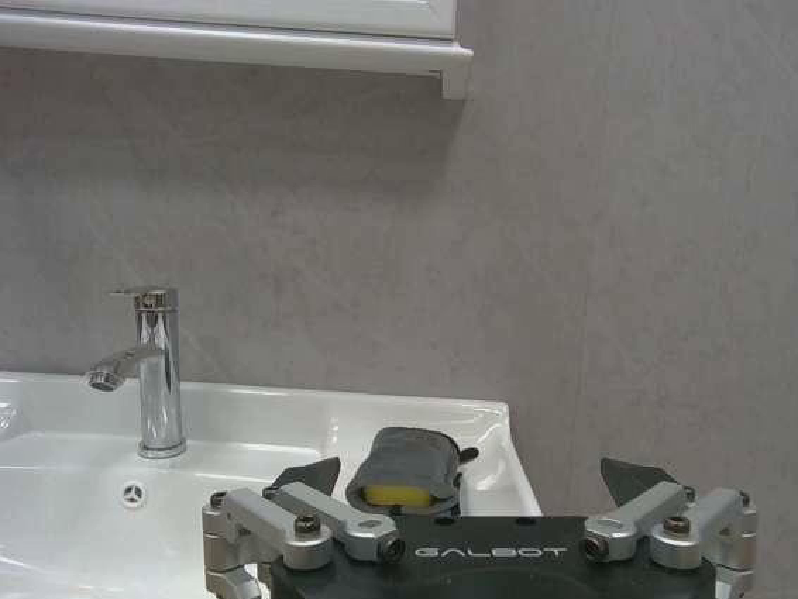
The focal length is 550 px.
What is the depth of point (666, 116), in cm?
65.5
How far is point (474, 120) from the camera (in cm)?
65.6
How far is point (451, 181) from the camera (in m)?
0.665
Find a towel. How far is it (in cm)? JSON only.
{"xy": [406, 460], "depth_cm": 53.0}
